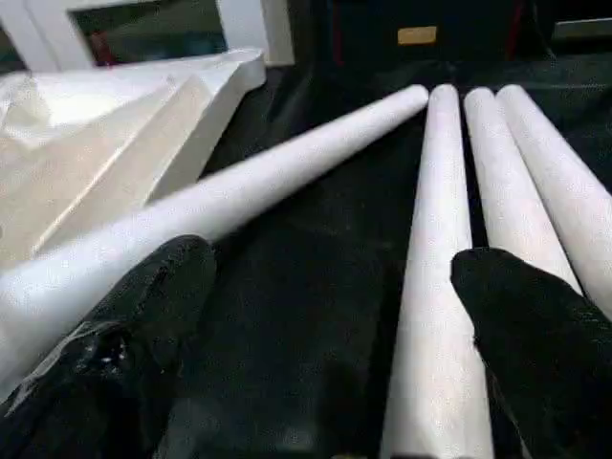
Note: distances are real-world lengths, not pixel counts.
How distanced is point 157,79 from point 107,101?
0.077 m

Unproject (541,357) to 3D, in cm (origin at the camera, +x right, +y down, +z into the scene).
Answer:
(4.3, 2.3, 6.8)

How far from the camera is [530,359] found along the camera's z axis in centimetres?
7.0

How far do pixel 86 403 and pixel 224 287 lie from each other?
0.565 ft

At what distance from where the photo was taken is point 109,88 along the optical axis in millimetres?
469

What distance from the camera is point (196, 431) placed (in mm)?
163

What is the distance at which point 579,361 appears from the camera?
6.1 centimetres

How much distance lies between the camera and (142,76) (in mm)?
455

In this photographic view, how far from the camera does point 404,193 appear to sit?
275 millimetres

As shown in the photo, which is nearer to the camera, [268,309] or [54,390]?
[54,390]

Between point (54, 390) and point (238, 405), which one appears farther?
point (238, 405)

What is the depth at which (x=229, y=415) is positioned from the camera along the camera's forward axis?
0.166 m

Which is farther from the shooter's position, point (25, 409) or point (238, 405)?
point (238, 405)

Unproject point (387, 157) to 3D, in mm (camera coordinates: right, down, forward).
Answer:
(69, -64, 316)

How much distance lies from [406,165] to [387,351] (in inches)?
6.67

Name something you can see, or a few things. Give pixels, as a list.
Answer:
- slanting leg (239, 202)

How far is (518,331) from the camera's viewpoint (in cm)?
7.4

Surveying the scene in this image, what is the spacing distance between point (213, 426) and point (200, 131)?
24.6 centimetres
